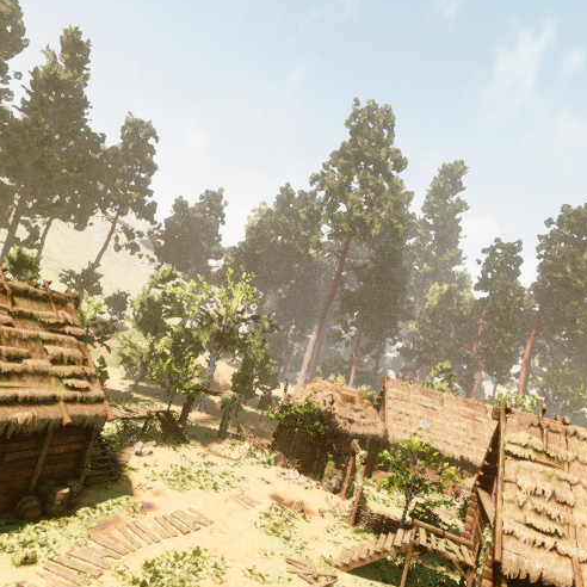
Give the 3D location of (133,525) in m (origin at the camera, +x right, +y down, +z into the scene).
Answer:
(-6.15, 8.91, 13.93)

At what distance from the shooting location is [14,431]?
12570mm

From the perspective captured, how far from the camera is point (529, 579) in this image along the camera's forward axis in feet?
37.5

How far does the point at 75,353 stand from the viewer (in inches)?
626

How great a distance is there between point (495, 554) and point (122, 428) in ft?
67.2

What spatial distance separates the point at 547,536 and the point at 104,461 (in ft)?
59.5

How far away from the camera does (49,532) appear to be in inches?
477

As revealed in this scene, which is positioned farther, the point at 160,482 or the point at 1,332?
the point at 160,482

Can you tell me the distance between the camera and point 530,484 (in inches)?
517

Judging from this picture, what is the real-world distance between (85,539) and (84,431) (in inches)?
164

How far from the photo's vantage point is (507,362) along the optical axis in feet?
222

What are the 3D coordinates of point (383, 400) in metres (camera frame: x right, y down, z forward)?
(8.59, 10.30, 36.02)

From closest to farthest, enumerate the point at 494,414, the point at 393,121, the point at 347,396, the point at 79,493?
the point at 79,493 < the point at 494,414 < the point at 347,396 < the point at 393,121

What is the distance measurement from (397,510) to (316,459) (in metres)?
6.22

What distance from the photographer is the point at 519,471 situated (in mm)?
13688

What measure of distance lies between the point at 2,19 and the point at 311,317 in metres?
60.5

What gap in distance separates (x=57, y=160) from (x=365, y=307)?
47421 millimetres

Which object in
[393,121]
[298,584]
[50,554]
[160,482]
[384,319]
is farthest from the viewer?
[393,121]

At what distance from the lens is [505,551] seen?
11522 mm

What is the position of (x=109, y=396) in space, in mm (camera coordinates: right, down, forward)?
(-15775, 8904, 31822)

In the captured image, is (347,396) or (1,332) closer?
(1,332)

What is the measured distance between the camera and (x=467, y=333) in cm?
7604

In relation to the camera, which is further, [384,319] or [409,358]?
[409,358]
